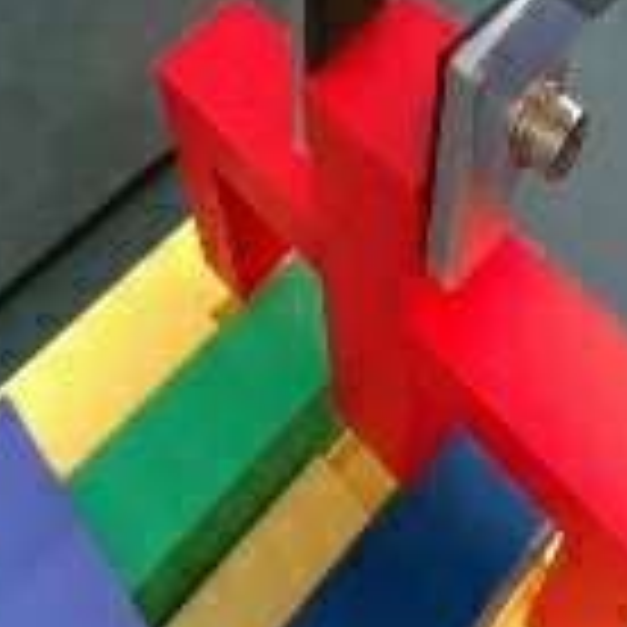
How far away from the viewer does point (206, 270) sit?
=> It's about 0.289 meters away.
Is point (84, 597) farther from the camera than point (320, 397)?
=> No
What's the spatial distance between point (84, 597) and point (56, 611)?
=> approx 0.006 meters
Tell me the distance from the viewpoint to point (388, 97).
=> It's about 0.139 meters away.
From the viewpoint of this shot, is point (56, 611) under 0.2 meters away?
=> Yes
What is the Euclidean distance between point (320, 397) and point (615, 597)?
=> Looks like 0.112 meters.
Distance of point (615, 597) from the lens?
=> I'd say 0.143 meters.
